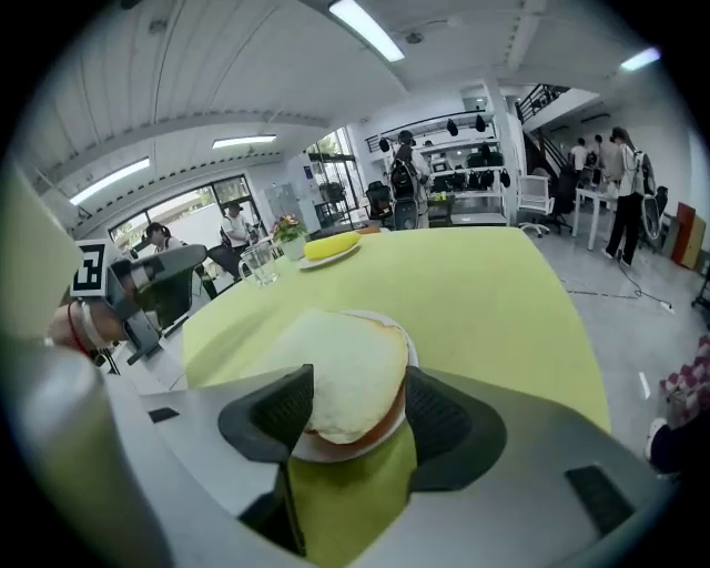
closer one (the point at column 488, row 209, the point at column 503, row 298) ... The point at column 503, row 298.
closer one (the point at column 305, row 189, the point at column 293, row 257) ... The point at column 293, row 257.
closer one (the point at column 295, row 310, the point at column 292, row 240) ... The point at column 295, row 310.
